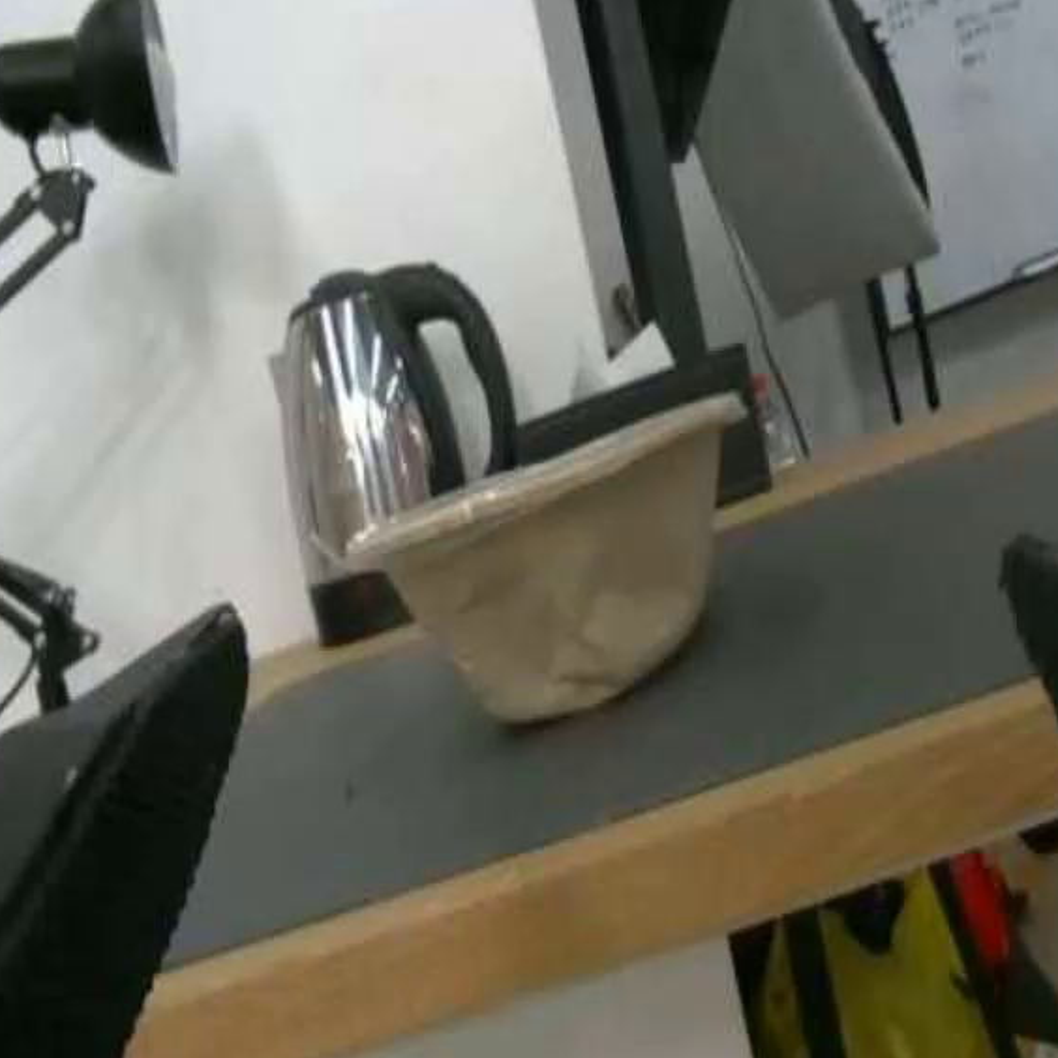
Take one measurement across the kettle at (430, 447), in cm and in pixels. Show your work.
Real size ≈ 19.9 cm
Edge pixels: (287, 464), (514, 438)
Apparent size = √((514 - 287)² + (464 - 438)²) = 228 px
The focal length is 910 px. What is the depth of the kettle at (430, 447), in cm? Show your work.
Depth = focal length × real size / apparent size = 910 × 19.9 / 228 = 79.4 cm
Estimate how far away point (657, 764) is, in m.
0.294
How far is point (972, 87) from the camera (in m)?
2.566
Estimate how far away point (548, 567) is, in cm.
32.1
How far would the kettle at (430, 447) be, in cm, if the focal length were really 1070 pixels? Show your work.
Depth = focal length × real size / apparent size = 1070 × 19.9 / 228 = 93.4 cm
